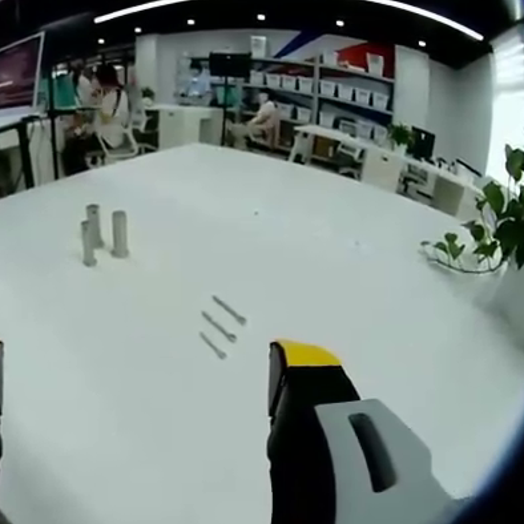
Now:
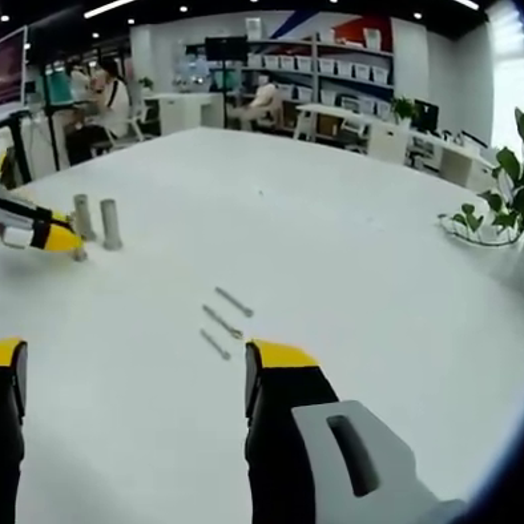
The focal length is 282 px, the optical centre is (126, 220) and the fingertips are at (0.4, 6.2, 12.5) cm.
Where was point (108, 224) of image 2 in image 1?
[117, 233]
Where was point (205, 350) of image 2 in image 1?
[203, 352]
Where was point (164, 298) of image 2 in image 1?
[167, 304]
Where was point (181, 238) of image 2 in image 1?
[182, 251]
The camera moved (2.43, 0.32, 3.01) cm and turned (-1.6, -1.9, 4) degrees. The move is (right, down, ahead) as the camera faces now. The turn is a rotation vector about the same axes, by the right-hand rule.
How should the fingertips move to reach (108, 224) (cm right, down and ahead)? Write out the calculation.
Same point in image 1: (117, 233)
Lens distortion: small
Corrected for the turn = (117, 233) rotated by (1.6, 1.9, -4) degrees = (127, 225)
Shift in x = 127 - 108 = 19 px
Pixels from centre = 127 - 126 = 1 px
Depth = (focal length * move right - pixels from centre * move ahead) / shift = (282 * 2.43 - 1 * 3.01) / 19 = (685.26 - 3.01) / 19 = 682.25 / 19 = 35.9 cm
Right of the camera ~ -2.4 cm
Down from the camera ~ 0.4 cm
Offset = (right, down, depth) - fingertips = (-2.4, 0.4, 35.9) - (0.4, 6.2, 12.5) = (-2.8, -5.8, 23.4) cm
Is that point where the fingertips would close? no
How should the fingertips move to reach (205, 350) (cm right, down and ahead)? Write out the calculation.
Same point in image 1: (203, 352)
Lens distortion: too large to triangulate
Depth ~ 21.2 cm
Right of the camera ~ 6.6 cm
Down from the camera ~ 10.9 cm
Offset = (right, down, depth) - fingertips = (6.6, 10.9, 21.2) - (0.4, 6.2, 12.5) = (6.2, 4.7, 8.7) cm
Is that point where the fingertips would close? no
